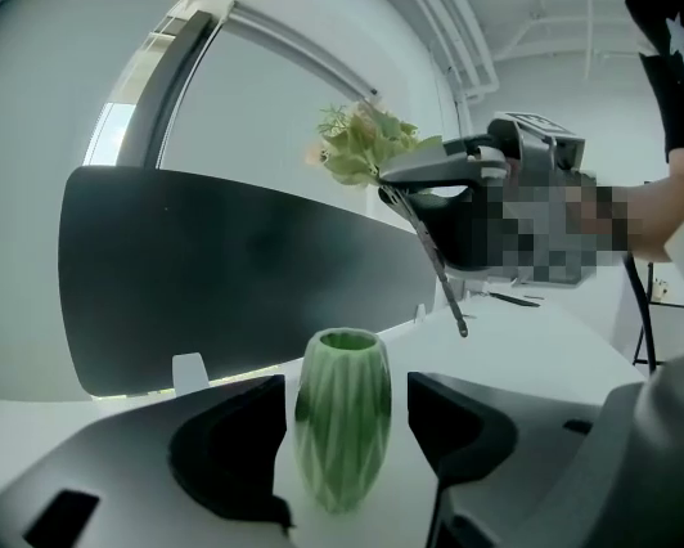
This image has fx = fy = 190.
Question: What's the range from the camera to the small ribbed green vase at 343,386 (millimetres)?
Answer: 69

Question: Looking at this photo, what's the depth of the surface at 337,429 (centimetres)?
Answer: 7

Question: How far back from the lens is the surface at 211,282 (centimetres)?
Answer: 20

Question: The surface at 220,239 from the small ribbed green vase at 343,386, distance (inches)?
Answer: 8

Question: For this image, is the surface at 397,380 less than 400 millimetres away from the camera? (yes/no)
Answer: yes

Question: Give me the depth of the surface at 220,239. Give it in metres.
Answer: 0.20

